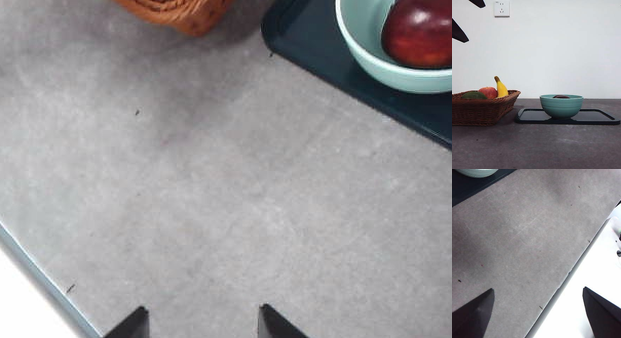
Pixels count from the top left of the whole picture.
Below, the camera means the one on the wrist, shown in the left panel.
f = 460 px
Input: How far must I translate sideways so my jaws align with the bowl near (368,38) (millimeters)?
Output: right by 116
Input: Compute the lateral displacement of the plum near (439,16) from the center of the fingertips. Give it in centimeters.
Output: right by 14.1
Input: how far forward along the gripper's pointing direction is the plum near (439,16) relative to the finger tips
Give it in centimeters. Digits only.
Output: 19.5
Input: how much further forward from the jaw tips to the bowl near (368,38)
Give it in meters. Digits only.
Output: 0.243
